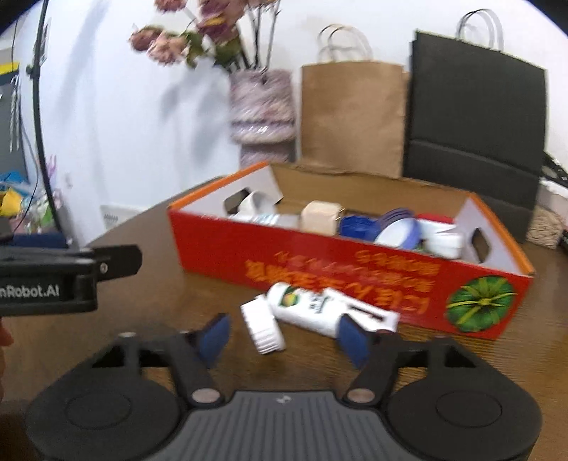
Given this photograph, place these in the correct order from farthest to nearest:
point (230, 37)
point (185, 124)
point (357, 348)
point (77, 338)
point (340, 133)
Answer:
point (185, 124), point (340, 133), point (230, 37), point (77, 338), point (357, 348)

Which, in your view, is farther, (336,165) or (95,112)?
(95,112)

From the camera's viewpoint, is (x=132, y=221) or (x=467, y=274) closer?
(x=467, y=274)

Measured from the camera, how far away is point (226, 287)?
0.803 ft

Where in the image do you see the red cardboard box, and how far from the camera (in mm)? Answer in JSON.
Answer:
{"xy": [355, 269], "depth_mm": 187}

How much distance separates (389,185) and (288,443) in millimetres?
375

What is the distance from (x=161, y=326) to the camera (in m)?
0.20

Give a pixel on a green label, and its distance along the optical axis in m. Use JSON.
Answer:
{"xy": [312, 308], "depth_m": 0.185}

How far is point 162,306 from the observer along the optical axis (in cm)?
22.0

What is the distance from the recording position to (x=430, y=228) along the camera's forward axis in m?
0.24

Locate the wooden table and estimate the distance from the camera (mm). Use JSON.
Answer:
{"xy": [177, 301], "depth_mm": 226}

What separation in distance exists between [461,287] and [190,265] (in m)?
0.25

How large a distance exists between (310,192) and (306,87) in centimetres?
23.5

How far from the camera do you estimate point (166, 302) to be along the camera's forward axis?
225 millimetres

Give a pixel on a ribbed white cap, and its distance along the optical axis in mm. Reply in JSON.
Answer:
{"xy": [264, 327], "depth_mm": 158}

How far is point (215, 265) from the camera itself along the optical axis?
0.800ft

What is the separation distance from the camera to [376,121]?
39.3 centimetres

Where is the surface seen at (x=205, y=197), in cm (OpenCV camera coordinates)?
(-8.9, -6.6, 28.0)

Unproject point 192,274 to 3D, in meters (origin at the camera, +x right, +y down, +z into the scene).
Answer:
(-0.097, 0.019, 0.263)

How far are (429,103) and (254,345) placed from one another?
0.41m

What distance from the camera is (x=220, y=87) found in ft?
1.77
